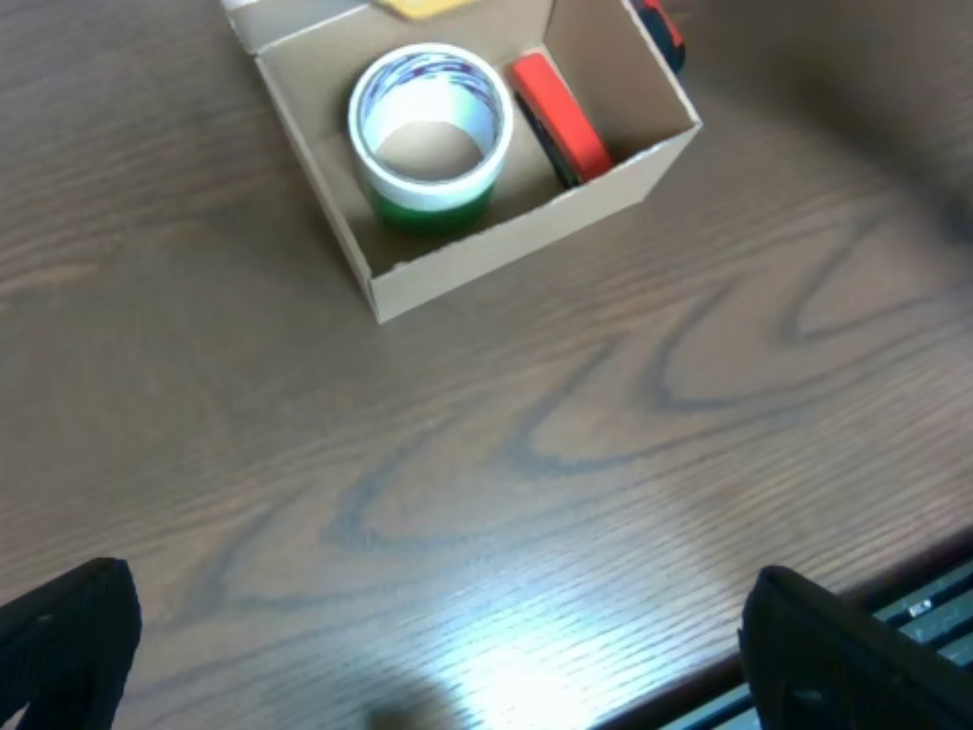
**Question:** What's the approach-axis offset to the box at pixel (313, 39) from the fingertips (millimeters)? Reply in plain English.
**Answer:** That'd be 317 mm.

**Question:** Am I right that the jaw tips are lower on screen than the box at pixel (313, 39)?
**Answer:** Yes.

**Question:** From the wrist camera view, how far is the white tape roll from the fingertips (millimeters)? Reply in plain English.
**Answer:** Distance is 355 mm.

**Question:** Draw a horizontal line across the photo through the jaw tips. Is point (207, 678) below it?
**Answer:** Yes.

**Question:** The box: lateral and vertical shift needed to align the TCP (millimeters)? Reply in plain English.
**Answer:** Go 65 mm left and 74 mm up.

